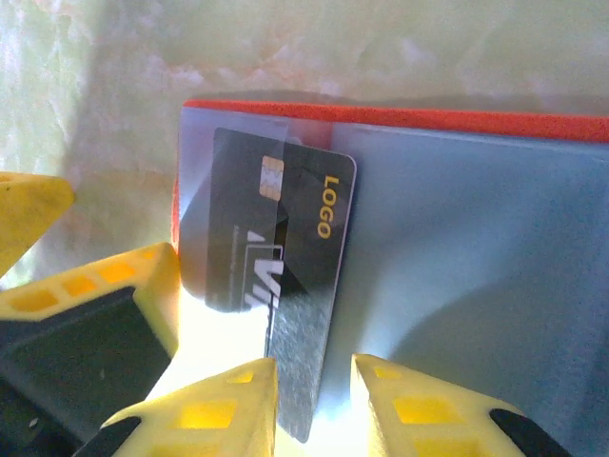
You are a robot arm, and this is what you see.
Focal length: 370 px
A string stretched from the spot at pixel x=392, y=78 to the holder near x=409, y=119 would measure 0.5 inches.
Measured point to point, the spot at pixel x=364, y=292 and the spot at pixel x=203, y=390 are 1.9 inches apart.
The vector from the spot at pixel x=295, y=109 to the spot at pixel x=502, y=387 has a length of 3.5 inches.
